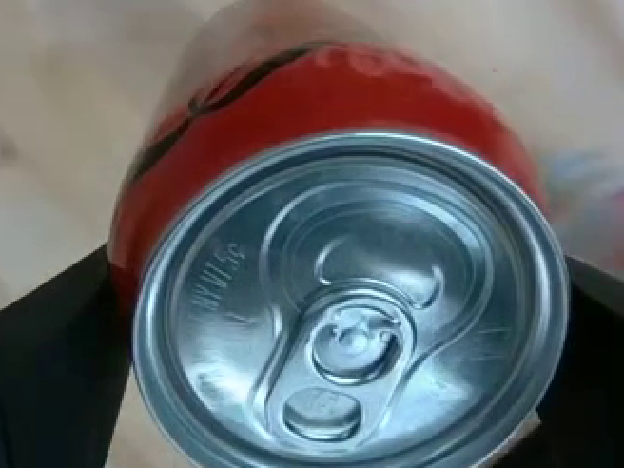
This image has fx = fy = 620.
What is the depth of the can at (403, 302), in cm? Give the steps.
Actual size ≈ 6.5 cm
Edge pixels: (130, 173), (551, 372)
Size in pixels = √((551 − 130)² + (372 − 173)²) = 466 px
Depth = focal length × actual size ÷ size in pixels = 620 × 6.5 ÷ 466 = 8.6 cm
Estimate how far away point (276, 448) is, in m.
0.087
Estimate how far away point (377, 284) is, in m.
0.081
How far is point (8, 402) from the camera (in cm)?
6.2
